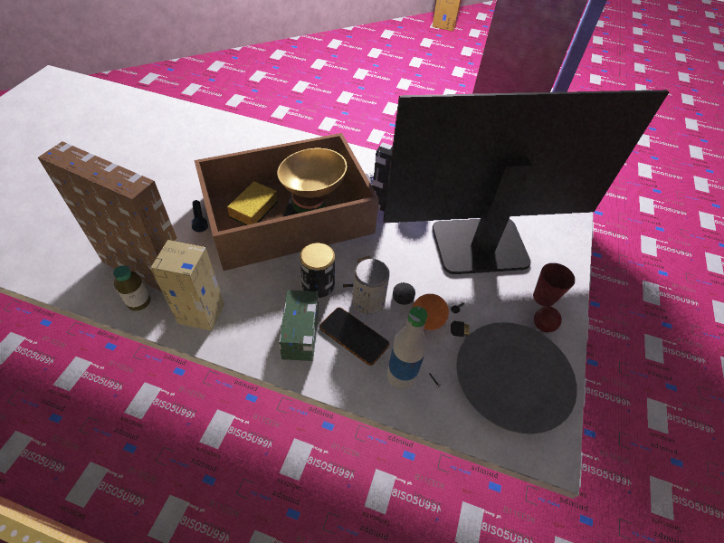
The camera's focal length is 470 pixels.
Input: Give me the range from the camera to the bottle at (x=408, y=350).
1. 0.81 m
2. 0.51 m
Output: 1. 0.81 m
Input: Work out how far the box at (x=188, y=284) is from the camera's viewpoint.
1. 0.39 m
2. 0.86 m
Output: 2. 0.86 m
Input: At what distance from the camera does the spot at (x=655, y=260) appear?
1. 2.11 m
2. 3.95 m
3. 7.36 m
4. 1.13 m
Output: 1. 2.11 m
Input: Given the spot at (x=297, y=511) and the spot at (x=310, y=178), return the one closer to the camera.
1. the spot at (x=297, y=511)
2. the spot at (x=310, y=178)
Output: 2. the spot at (x=310, y=178)
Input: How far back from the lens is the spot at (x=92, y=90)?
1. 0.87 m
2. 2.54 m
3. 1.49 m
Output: 3. 1.49 m
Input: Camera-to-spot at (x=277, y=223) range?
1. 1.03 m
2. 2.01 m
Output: 1. 1.03 m
